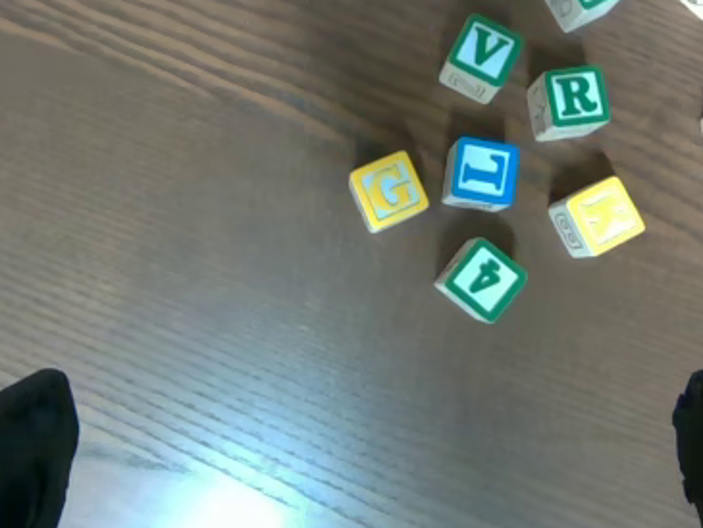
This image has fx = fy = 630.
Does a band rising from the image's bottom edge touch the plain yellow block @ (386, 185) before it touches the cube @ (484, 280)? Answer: No.
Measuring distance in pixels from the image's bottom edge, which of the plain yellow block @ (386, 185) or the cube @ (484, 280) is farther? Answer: The plain yellow block.
